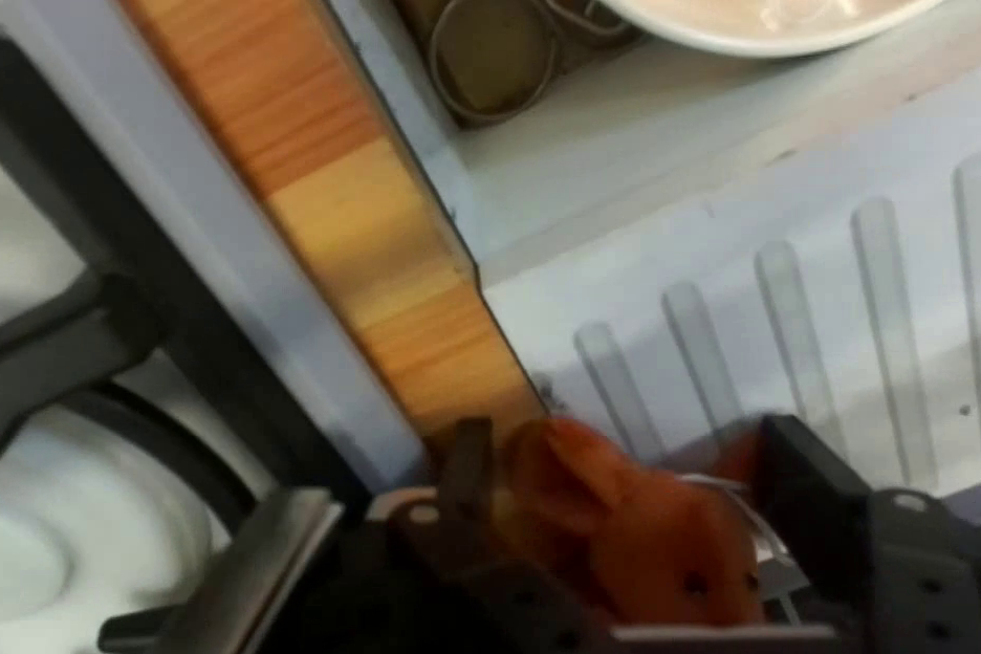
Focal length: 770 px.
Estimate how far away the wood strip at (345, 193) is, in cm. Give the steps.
True size ≈ 2.6 cm
Edge pixels: (283, 237), (408, 151)
Size in the image = √((408 - 283)² + (237 - 151)²) = 152 px
Distance = focal length · true size / size in the image = 770 · 2.6 / 152 = 13.2 cm
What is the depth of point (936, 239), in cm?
14.5
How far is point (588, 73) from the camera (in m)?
0.201
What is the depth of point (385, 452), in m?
0.149
